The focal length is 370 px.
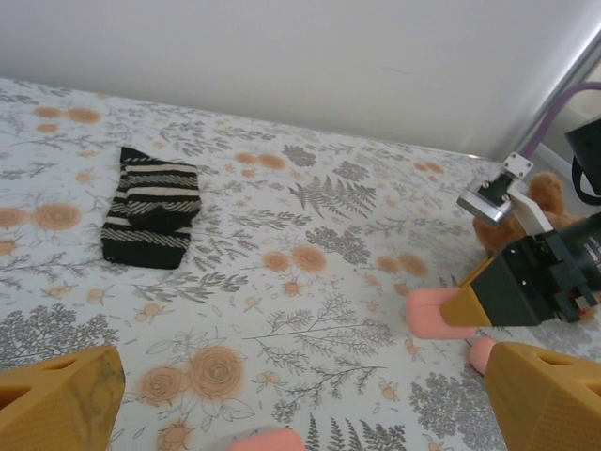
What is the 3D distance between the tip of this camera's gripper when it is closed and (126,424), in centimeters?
21.9

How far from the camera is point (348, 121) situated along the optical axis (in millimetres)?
770

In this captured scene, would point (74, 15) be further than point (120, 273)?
Yes

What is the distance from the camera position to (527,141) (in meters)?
0.871

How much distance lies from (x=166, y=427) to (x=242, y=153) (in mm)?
386

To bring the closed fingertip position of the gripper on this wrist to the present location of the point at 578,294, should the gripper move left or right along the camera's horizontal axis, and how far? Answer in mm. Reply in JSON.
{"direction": "right", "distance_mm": 202}

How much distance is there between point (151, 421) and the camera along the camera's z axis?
10.05 inches

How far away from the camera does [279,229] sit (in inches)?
17.67

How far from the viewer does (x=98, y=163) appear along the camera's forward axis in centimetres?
43.6

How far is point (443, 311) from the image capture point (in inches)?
12.53

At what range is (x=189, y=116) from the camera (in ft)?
1.915

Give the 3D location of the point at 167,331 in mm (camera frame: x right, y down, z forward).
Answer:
(-108, 88, 308)

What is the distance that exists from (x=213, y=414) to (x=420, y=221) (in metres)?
0.415

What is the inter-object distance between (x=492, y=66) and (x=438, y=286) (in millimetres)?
556

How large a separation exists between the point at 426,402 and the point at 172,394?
222 millimetres

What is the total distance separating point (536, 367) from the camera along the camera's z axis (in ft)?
0.250

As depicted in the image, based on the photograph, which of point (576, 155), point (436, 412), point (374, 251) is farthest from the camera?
point (374, 251)

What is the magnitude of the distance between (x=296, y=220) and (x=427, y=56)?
477mm

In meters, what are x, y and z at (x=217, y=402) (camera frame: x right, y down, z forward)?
(-0.060, 0.134, 0.278)

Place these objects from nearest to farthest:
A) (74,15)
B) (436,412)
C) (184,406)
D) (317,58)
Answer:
(184,406) → (436,412) → (74,15) → (317,58)

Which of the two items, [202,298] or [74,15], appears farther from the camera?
[74,15]

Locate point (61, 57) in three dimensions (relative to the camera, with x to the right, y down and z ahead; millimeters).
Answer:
(-360, -257, 560)

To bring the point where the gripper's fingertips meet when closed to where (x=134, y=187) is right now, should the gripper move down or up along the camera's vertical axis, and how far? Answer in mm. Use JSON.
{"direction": "up", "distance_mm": 77}

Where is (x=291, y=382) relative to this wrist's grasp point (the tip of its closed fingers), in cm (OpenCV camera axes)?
(-0.6, 9.7, 21.5)

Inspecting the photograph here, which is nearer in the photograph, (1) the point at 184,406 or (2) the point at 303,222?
(1) the point at 184,406

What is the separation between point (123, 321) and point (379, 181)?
0.450 metres

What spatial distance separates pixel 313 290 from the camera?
39.2cm
